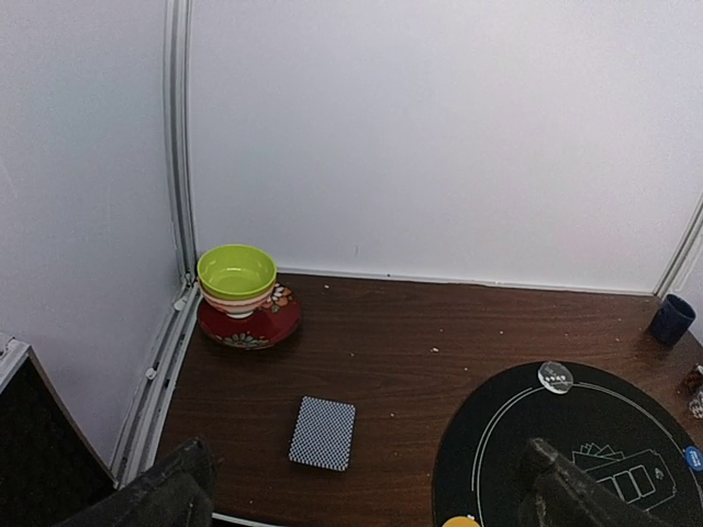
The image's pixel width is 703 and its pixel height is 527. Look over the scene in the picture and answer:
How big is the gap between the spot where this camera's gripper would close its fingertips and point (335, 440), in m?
0.31

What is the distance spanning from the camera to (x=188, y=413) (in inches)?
15.22

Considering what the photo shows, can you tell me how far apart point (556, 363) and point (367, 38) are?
1.898 feet

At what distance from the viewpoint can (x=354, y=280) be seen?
655mm

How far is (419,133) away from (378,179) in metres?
0.10

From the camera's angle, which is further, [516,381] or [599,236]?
[599,236]

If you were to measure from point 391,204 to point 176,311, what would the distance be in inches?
15.68

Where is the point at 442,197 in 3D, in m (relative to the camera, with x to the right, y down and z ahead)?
(0.140, -0.134, 0.614)

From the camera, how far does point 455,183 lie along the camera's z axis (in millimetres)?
602

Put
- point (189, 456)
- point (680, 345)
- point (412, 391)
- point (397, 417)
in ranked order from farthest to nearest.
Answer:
point (680, 345) > point (412, 391) > point (397, 417) > point (189, 456)

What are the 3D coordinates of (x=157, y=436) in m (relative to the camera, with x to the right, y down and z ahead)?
(-0.232, 0.184, 0.351)

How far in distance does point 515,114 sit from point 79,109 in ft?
1.98

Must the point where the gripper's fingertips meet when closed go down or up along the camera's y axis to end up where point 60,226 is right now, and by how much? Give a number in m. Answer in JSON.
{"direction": "up", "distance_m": 0.098}

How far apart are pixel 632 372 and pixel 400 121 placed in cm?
60.3

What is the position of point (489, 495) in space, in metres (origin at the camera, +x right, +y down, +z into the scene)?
(0.144, 0.247, 0.346)

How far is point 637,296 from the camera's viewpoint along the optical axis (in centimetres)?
76.5

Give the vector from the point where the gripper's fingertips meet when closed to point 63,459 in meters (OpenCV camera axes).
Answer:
(-0.228, 0.088, 0.101)

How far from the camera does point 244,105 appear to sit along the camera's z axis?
505mm

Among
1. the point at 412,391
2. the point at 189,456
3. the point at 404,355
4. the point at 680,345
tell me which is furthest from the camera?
the point at 680,345

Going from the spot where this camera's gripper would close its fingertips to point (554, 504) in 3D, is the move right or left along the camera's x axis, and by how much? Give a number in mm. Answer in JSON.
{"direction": "right", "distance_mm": 48}

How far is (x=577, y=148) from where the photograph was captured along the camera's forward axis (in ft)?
1.88

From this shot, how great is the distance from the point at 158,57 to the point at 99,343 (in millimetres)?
386

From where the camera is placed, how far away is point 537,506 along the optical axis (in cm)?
7.9

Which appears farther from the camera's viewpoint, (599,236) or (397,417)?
(599,236)

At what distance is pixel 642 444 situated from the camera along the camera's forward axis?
0.41 metres

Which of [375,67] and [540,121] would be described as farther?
[540,121]

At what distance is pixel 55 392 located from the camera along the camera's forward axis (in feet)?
0.58
